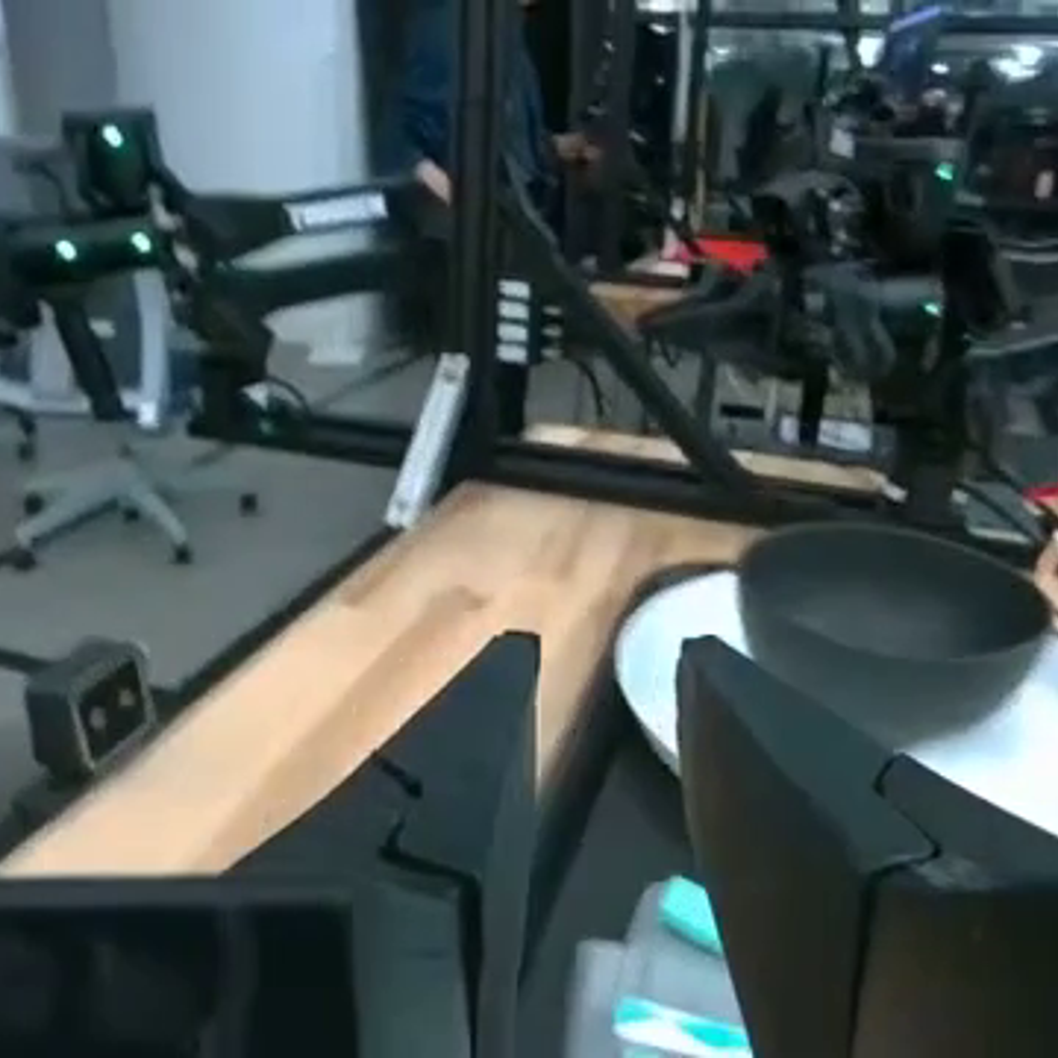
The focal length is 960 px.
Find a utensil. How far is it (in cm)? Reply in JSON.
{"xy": [897, 621], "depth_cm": 50.7}
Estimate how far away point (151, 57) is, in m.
3.60
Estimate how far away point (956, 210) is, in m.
0.60
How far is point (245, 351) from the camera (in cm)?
85.0
